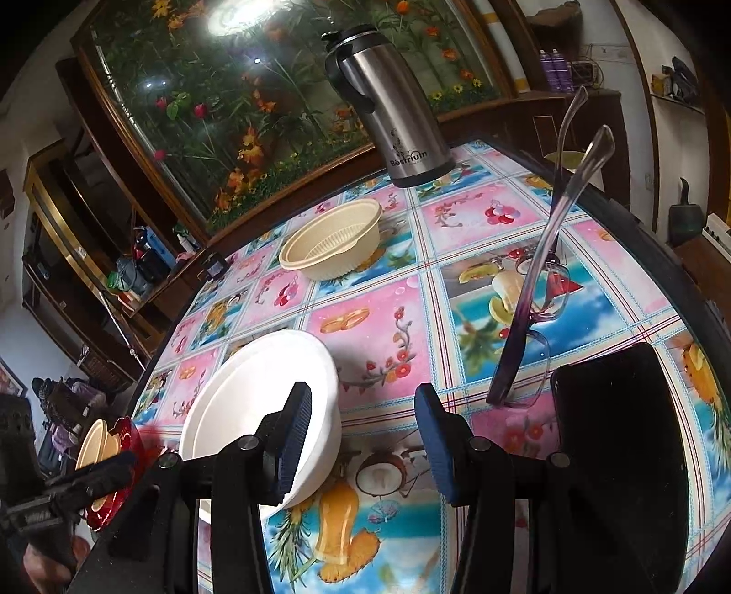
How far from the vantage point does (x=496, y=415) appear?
14.5 cm

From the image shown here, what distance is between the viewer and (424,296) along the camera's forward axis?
245 millimetres

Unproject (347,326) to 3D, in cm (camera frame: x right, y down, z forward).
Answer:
(-1.3, 1.1, 26.7)

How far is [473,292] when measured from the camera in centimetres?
22.0

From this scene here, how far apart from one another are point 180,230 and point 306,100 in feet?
3.396

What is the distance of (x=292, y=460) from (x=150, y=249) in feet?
6.676

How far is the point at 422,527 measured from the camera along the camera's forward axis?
118 millimetres

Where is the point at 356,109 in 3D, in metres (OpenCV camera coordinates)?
(-0.008, -0.351, 0.385)

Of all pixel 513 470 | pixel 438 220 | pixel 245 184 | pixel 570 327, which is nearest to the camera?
pixel 513 470

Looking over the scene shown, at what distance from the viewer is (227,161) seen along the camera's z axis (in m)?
1.171

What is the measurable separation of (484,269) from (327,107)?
1.252 m

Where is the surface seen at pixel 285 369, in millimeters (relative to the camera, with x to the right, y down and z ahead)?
(-59, 42, 211)

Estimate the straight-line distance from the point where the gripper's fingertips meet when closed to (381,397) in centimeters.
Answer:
7.1

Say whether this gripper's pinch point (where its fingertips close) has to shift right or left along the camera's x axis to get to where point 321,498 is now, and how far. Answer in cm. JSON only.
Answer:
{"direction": "left", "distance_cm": 2.7}

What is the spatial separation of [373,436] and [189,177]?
1.676 meters

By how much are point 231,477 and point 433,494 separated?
0.117 m

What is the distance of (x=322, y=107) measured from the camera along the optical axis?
1.031m

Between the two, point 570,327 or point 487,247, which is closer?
point 570,327

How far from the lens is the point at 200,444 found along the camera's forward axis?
0.184 m

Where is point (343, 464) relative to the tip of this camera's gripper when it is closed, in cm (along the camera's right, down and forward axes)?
(-1.3, 6.3, 4.0)

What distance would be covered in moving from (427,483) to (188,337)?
0.520 meters

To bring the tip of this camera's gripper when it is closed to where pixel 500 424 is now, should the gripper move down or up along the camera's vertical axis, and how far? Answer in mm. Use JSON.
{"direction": "down", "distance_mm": 27}

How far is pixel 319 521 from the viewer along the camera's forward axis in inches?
5.69

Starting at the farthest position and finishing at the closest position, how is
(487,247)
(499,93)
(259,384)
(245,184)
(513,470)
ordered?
(245,184), (499,93), (487,247), (259,384), (513,470)

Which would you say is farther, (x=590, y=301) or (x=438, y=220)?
(x=438, y=220)

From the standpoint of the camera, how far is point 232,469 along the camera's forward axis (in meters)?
0.063

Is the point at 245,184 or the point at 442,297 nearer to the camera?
the point at 442,297
